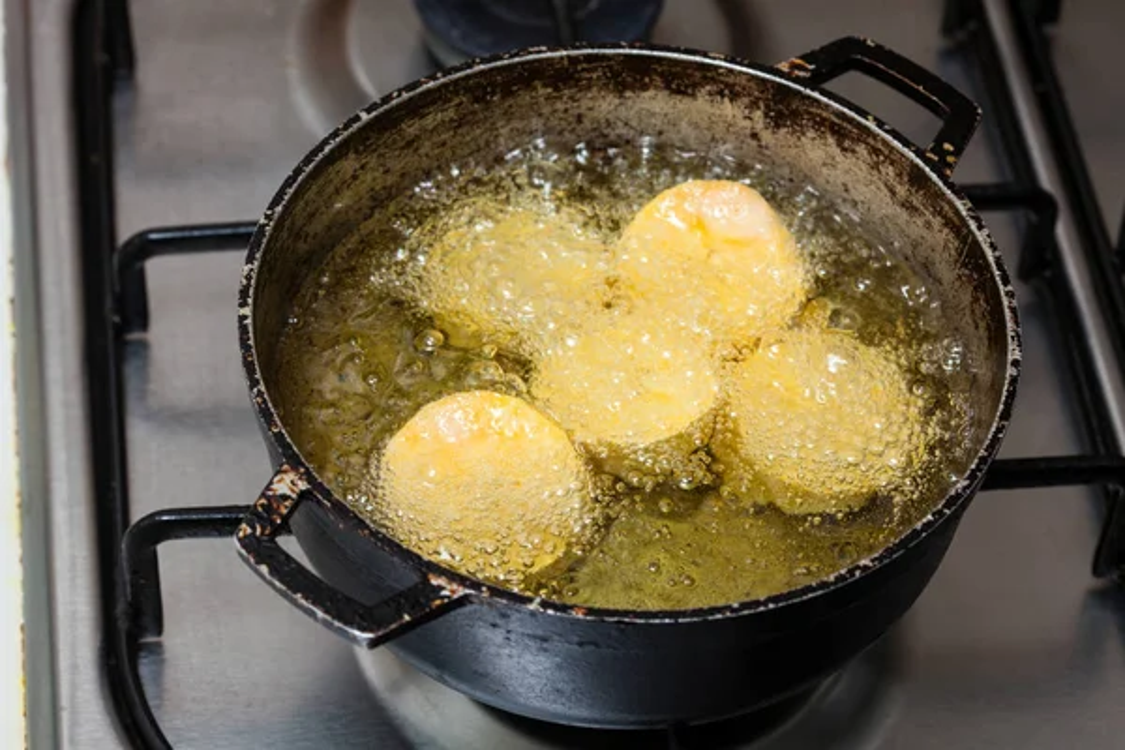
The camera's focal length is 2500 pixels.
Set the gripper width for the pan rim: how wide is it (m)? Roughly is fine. approximately 0.23 meters
